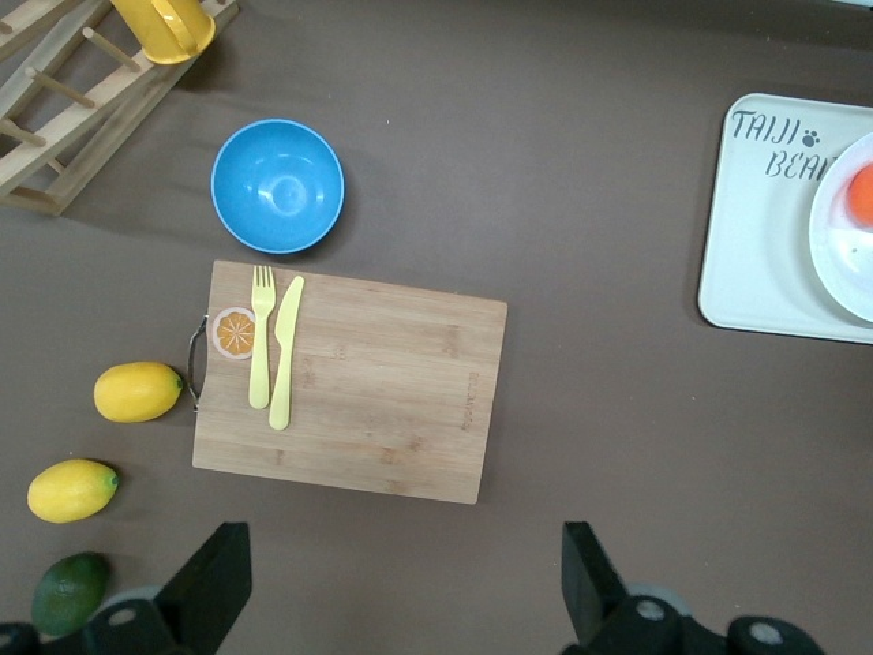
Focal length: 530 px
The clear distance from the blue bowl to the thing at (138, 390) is 159 mm.
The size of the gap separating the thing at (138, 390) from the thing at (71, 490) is 61 mm.
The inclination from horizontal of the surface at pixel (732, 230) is 1°.
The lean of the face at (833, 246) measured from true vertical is 89°.
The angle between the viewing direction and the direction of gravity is 5°.
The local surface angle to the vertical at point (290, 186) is 83°.
